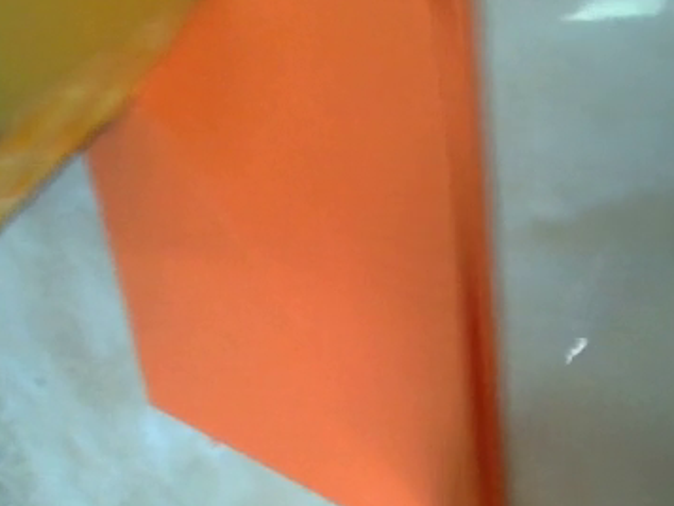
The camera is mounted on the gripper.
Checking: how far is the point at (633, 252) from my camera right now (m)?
The camera is separated from the point at (633, 252) by 0.066m.

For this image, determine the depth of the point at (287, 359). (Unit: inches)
The camera is separated from the point at (287, 359) by 4.5in.

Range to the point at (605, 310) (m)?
From where the picture was taken, the point at (605, 310) is about 0.070m away.

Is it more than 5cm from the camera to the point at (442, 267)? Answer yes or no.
yes

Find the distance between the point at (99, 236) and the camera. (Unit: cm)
In camera coordinates, the point at (99, 236) has a depth of 15.3cm.

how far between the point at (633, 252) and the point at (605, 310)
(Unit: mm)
Going straight from the point at (633, 252) to the point at (605, 310) covers 7mm.

